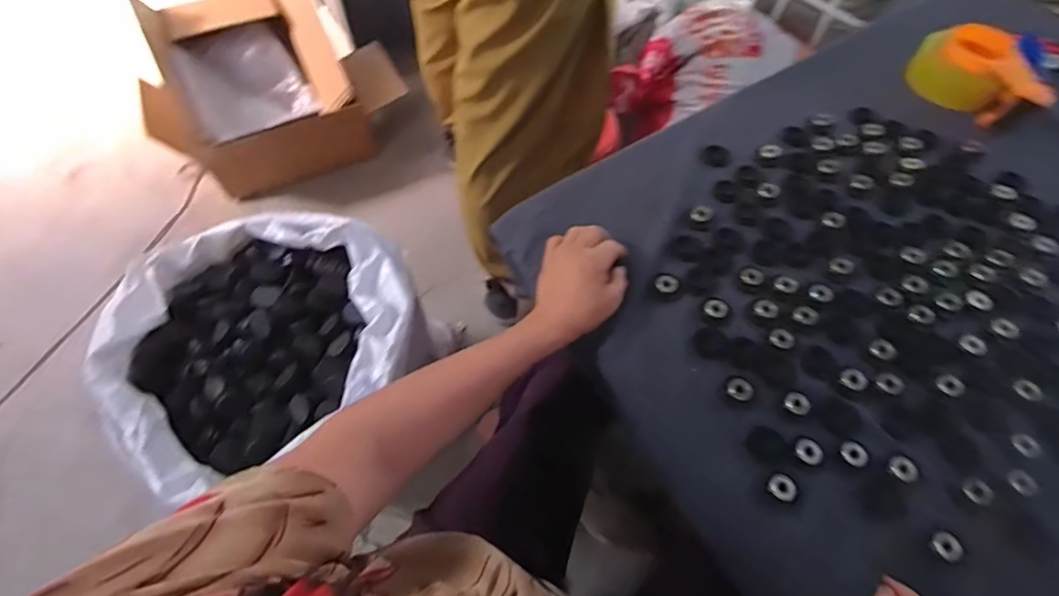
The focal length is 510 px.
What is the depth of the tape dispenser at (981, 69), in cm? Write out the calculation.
Opposite edges: (911, 56), (1058, 98)
True size: about 21.1 cm
Size in the image = sqrt((1058 - 911)^2 + (98 - 56)^2) = 153 px
Depth = focal length * true size / size in the image = 510 * 21.1 / 153 = 70.3 cm
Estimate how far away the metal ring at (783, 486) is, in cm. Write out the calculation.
Opposite edges: (765, 487), (797, 487)
True size: about 2.8 cm
Size in the image = 797 - 765 = 32 px
Depth = focal length * true size / size in the image = 510 * 2.8 / 32 = 44.6 cm
